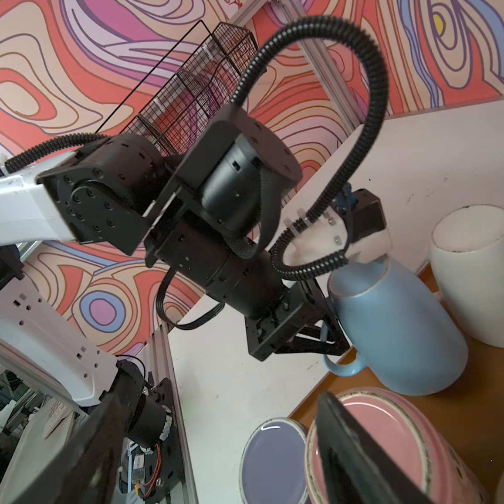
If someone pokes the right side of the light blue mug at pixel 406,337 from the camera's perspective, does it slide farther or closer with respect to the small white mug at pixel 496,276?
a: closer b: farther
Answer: b
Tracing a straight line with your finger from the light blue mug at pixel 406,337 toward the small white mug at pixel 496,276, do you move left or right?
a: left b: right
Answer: b
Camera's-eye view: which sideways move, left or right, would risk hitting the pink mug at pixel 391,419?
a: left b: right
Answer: b
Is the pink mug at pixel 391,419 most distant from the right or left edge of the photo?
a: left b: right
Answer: a
